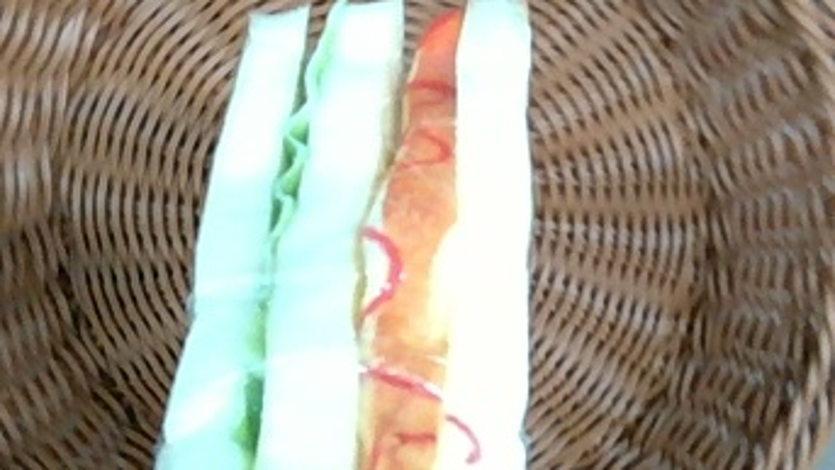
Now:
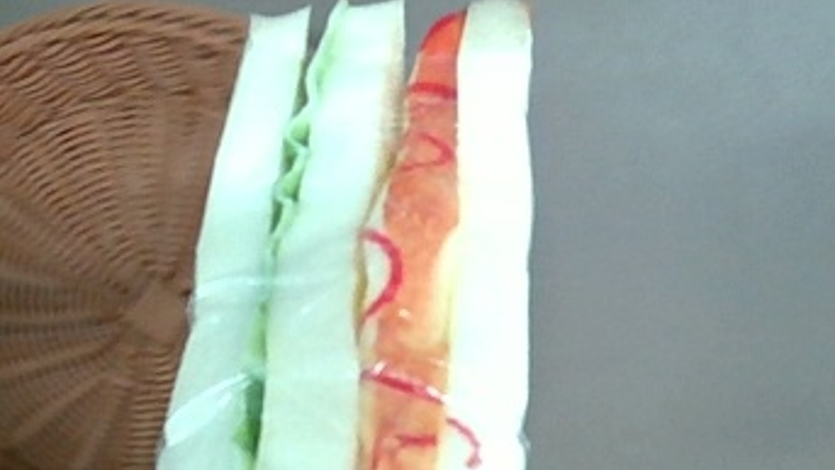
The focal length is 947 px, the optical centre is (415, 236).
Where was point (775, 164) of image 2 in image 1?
out of view
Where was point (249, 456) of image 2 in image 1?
moved
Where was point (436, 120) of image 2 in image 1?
moved
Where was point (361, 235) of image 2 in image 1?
moved
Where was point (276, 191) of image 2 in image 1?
moved
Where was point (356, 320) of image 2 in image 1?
moved
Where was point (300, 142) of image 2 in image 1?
moved
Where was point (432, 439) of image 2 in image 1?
moved
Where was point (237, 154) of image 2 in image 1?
moved
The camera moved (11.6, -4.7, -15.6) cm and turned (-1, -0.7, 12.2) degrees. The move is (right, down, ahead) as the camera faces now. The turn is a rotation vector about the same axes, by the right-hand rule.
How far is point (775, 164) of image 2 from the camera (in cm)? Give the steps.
Same point in image 1: out of view, so can't triangulate
Estimated depth ~ 47.6 cm
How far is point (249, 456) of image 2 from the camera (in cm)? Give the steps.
Same point in image 1: it moved, so can't triangulate
Estimated depth ~ 11.1 cm
